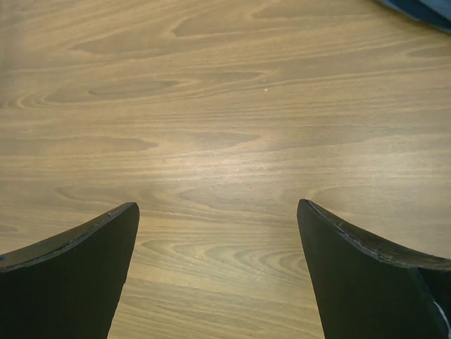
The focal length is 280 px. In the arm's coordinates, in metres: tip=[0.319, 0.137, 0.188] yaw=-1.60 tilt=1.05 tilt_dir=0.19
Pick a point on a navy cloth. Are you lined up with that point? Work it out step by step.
Navy cloth: pixel (434, 12)
Spot straight below the gripper: (277, 208)
Offset right in the image ~ 0.155 m
Offset up in the image ~ 0.176 m
Image right, in the arm's axes = (cos(yaw), sin(yaw)) = (cos(-1.60), sin(-1.60)) = (-0.029, -1.000)
Image up, in the arm's axes = (-sin(yaw), cos(yaw)) = (1.000, -0.029)
Move = offset right * image right + offset up * image up = 0.155 * (-0.029, -1.000) + 0.176 * (1.000, -0.029) = (0.172, -0.160) m
New position = tip + move = (0.319, 0.137) + (0.172, -0.160) = (0.491, -0.023) m
Distance to move = sqrt(0.172**2 + (-0.160)**2) = 0.235 m
Lined up (within 0.02 m)? 0.235 >= 0.02, so no
